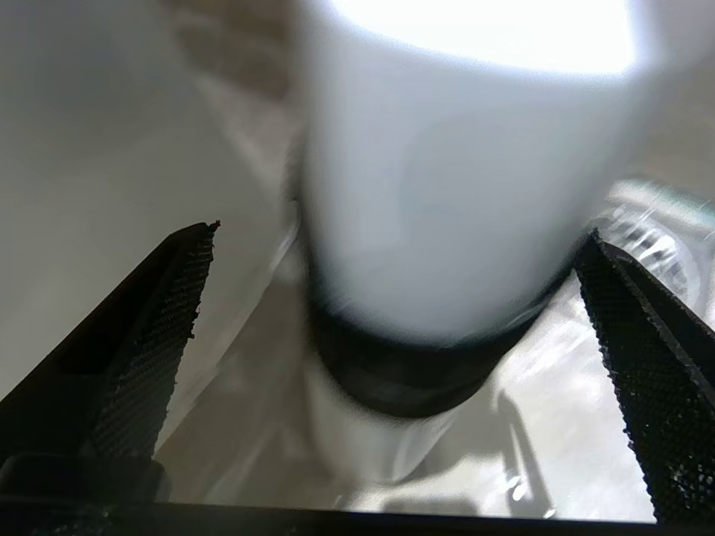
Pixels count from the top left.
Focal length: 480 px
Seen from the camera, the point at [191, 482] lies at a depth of 22.6 cm.
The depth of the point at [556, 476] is 24.0 cm.
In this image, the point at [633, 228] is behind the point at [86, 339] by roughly 26.6 cm.
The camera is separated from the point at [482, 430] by 25.0 cm.
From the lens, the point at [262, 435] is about 24.0 cm away.
